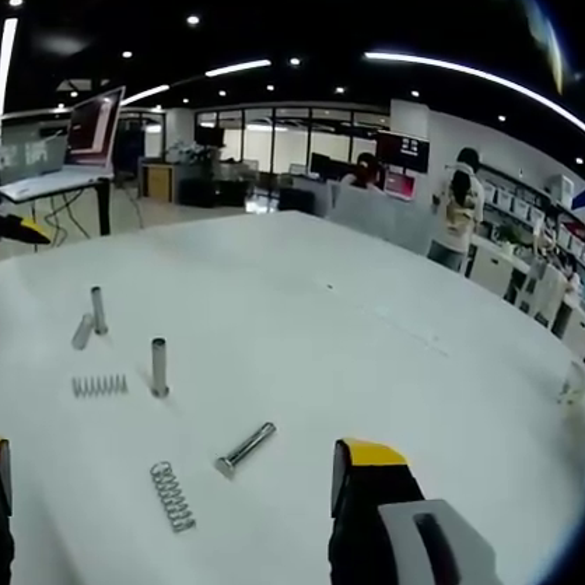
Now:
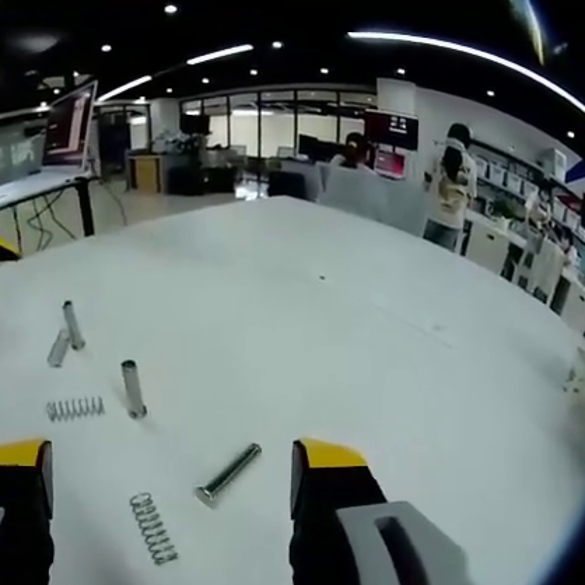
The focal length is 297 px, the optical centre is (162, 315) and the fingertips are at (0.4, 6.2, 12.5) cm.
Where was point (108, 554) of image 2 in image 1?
[128, 521]
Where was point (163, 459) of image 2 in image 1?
[183, 434]
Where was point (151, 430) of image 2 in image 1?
[172, 408]
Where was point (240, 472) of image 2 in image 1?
[257, 446]
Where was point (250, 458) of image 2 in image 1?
[266, 434]
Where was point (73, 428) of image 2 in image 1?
[96, 404]
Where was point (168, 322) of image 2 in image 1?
[187, 315]
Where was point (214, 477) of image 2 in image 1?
[233, 450]
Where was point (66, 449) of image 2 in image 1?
[88, 424]
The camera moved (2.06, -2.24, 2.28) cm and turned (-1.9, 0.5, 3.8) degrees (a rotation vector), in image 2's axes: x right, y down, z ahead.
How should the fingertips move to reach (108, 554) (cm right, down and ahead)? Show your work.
Match in image 1: (128, 521)
Lens distortion: too large to triangulate
Estimated depth ≈ 14.2 cm
Right of the camera ≈ -3.5 cm
Down from the camera ≈ 15.3 cm
From the fingertips = (right, down, depth) - fingertips = (-3.5, 15.3, 14.2) - (0.4, 6.2, 12.5) = (-3.9, 9.1, 1.7) cm
Is that point where the fingertips would close? no
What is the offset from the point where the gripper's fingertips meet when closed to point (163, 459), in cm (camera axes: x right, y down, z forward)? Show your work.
Match in image 1: (183, 434)
Lens distortion: too large to triangulate
Estimated depth ≈ 20.6 cm
Right of the camera ≈ 0.0 cm
Down from the camera ≈ 10.9 cm
From the fingertips = (right, down, depth) - fingertips = (0.0, 10.9, 20.6) - (0.4, 6.2, 12.5) = (-0.4, 4.7, 8.1) cm
Is that point where the fingertips would close? no
